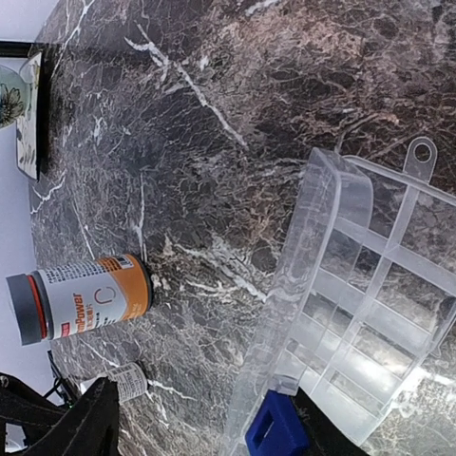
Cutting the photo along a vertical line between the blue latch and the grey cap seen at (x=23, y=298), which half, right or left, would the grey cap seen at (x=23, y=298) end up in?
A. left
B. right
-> A
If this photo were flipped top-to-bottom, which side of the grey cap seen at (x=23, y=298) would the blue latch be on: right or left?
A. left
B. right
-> B
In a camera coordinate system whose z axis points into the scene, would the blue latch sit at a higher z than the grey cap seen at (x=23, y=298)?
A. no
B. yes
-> A
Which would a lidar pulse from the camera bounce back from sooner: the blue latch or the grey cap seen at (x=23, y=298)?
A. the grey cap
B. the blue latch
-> B
